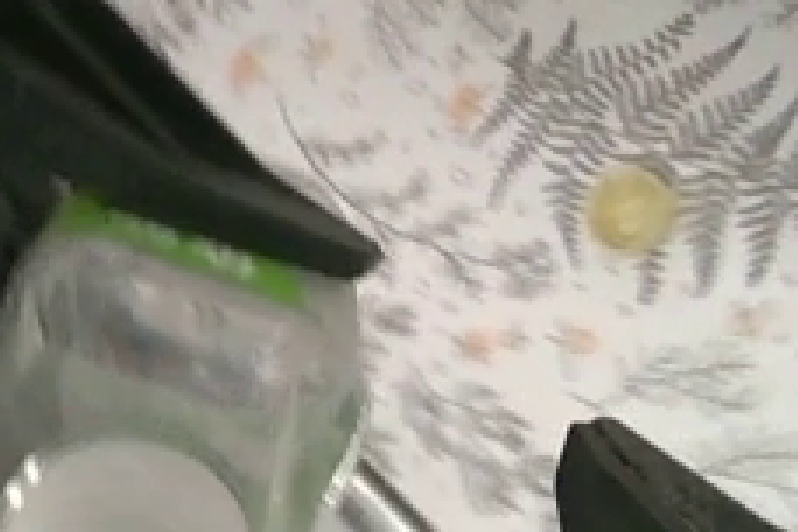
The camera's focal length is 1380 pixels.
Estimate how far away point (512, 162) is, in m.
0.52
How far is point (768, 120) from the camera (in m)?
0.47
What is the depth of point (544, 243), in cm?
50.8
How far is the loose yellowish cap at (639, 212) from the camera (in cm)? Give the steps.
Actual size ≈ 3.3 cm
Edges: (593, 190), (675, 230)
Size in pixels = √((675 − 593)² + (230 − 190)²) = 91 px
Depth = focal length × actual size / size in pixels = 1380 × 3.3 / 91 = 50.0 cm
